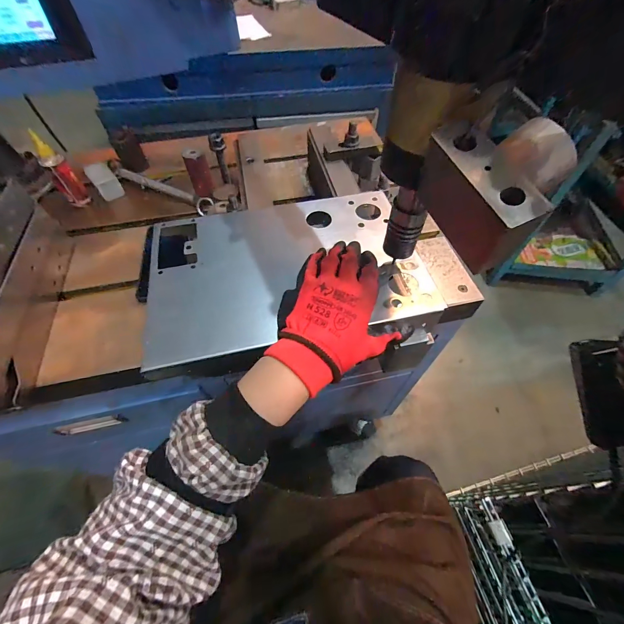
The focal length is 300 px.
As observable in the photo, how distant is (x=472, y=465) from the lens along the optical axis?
1036mm

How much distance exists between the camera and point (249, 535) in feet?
1.520

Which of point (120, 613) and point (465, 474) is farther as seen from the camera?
point (465, 474)

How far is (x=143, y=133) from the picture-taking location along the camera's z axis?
1056mm

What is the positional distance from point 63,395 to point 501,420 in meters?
1.281

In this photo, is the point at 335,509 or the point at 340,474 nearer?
the point at 335,509

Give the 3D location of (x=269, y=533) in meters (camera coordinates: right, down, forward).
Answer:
(-0.066, 0.345, 0.472)

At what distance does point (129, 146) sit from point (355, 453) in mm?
1092

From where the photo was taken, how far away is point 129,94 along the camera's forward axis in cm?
96.7

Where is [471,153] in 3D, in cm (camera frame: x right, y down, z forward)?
(8.3, -8.3, 15.8)

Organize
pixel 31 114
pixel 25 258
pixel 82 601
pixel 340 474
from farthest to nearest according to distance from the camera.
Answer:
pixel 340 474 > pixel 31 114 > pixel 25 258 > pixel 82 601

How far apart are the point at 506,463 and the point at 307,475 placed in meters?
0.678

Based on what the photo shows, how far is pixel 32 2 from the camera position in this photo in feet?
1.544

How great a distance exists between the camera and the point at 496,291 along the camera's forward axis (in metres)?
1.343

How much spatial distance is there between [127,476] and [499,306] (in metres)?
1.473

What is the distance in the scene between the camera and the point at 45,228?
477 mm

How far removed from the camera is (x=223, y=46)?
57.3 centimetres

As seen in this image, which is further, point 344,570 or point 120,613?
point 344,570

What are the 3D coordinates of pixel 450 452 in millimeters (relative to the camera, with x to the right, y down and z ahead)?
(487, 492, 1063)

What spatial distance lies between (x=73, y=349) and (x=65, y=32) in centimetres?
51.8

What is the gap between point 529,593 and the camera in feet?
1.645

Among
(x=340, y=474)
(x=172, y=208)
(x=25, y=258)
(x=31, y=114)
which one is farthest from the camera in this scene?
(x=340, y=474)

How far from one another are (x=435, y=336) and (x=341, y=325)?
1.215ft
